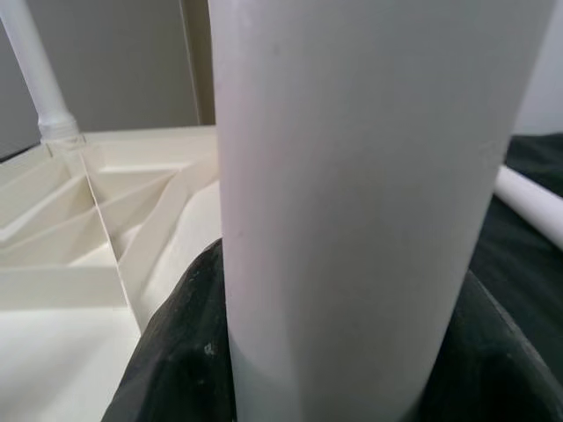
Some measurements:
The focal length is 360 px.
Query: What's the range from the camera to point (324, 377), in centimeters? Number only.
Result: 5.5
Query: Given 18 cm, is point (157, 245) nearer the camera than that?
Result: nope
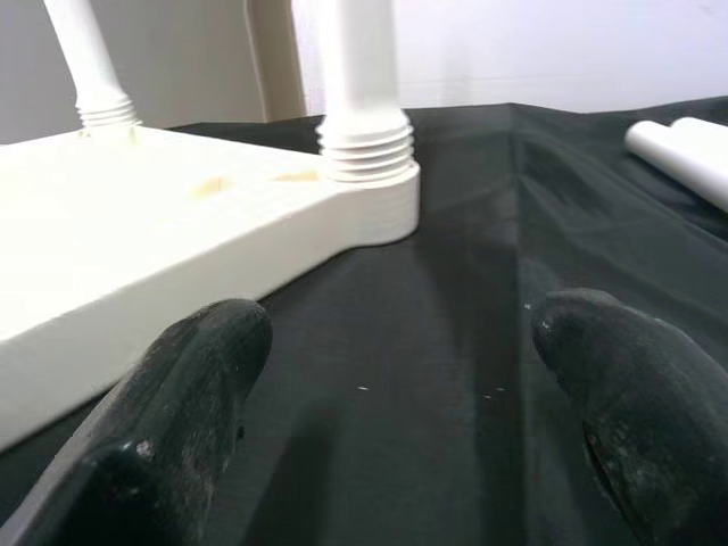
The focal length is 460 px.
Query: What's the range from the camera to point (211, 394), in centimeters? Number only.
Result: 7.1
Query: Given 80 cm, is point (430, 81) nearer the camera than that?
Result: yep
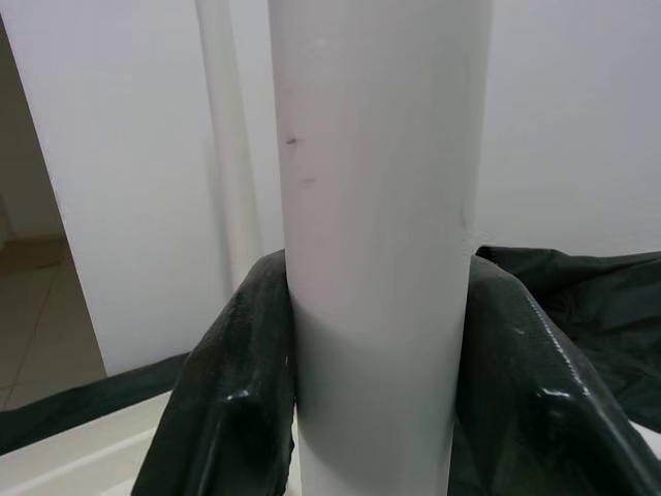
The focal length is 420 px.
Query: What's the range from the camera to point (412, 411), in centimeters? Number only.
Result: 7.1
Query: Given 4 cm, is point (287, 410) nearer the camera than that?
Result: nope
